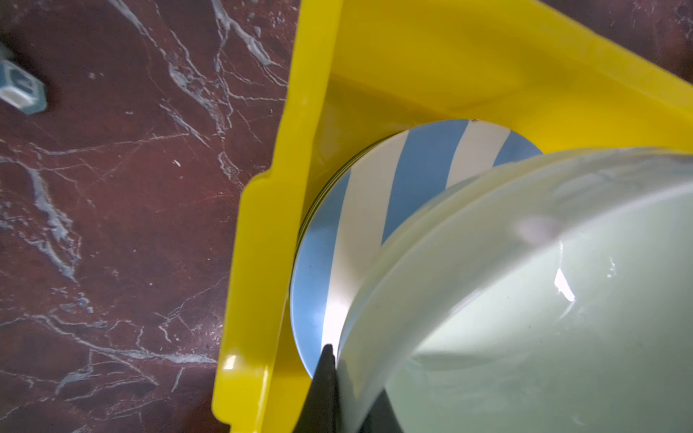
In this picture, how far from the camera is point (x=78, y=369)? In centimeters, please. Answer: I'd say 17.0 cm.
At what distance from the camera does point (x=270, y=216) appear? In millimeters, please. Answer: Estimated at 81 mm.
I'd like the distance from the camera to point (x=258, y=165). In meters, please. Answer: 0.169 m.
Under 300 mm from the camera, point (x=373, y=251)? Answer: Yes.
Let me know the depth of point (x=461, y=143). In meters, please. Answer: 0.144 m, roughly.
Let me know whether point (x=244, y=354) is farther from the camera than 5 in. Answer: No.
